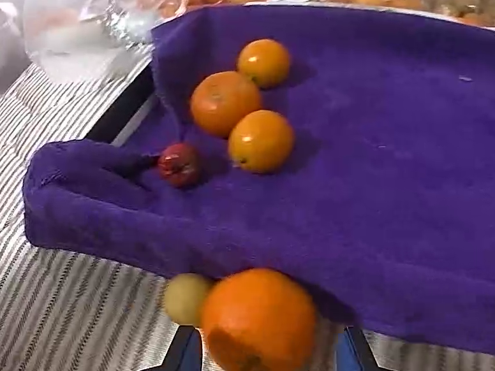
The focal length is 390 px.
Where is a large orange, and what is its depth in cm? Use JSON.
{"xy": [259, 319], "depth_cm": 12.4}
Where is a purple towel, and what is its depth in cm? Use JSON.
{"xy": [419, 201], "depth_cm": 17.9}
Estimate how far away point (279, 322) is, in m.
0.124
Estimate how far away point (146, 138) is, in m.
0.225
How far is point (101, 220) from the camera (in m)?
0.162
